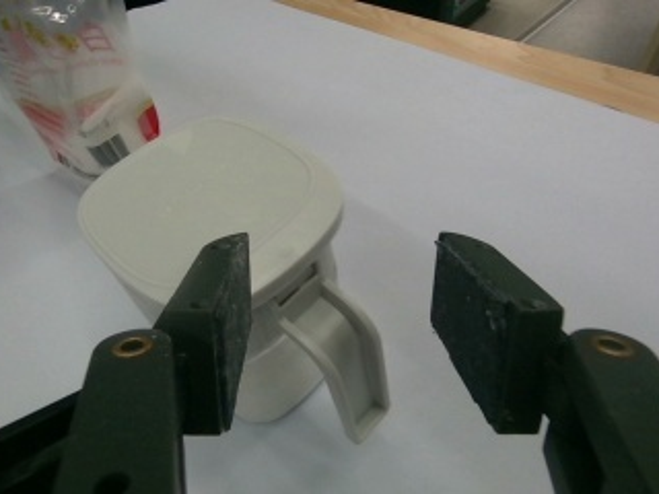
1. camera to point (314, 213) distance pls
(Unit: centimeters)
That's 14.2 cm.
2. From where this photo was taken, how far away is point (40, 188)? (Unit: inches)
Close to 13.5 in.
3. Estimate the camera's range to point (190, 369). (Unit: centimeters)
Close to 7.3 cm.
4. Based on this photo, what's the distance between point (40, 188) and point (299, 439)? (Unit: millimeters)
Somewhere around 290 mm.
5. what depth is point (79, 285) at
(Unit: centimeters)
It's 27.5 cm away.
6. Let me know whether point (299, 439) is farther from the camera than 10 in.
No.
